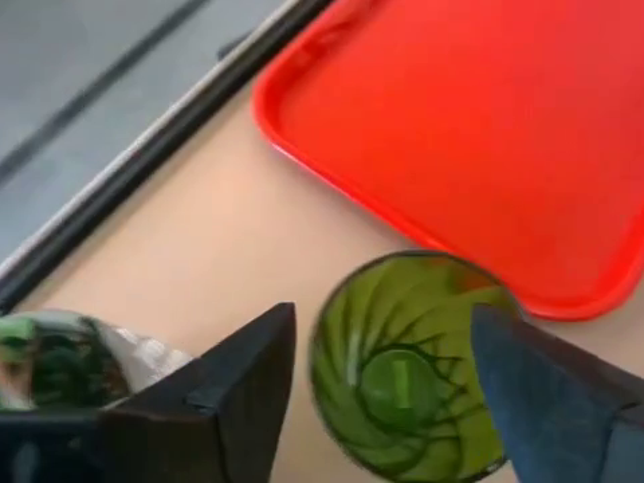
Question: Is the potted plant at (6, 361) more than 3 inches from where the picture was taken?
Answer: Yes

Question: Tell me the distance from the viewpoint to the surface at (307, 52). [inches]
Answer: About 16.9 inches

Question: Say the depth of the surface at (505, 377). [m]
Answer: About 0.085 meters

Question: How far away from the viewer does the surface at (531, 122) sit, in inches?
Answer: About 15.0 inches

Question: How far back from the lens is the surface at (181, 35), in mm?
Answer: About 1710 millimeters

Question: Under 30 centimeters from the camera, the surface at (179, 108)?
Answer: No

